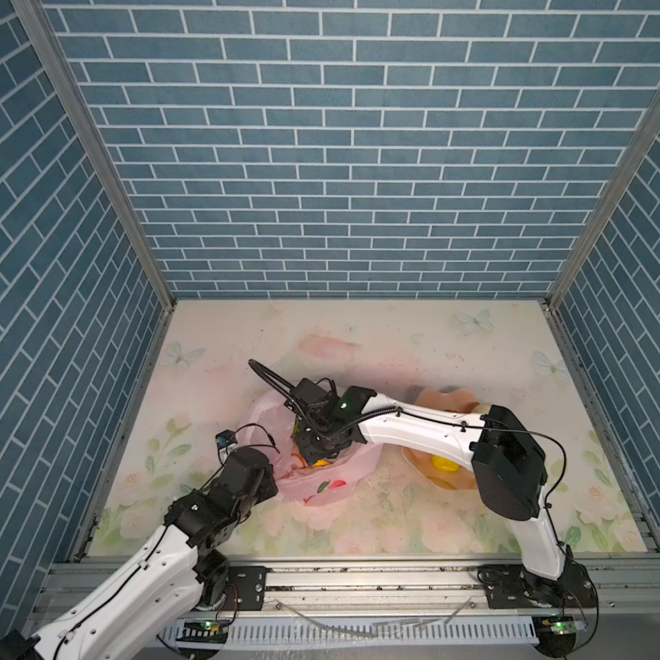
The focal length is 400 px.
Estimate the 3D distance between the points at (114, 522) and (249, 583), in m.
0.317
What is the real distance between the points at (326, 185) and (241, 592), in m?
0.882
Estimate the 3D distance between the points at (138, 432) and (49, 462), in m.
0.208
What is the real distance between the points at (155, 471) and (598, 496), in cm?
96.8
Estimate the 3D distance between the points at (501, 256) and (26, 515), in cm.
122.5
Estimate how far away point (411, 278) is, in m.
1.212
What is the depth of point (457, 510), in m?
0.850
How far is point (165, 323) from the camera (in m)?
1.238
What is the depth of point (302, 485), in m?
0.807
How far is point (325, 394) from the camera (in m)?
0.690
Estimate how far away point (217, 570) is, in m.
0.650
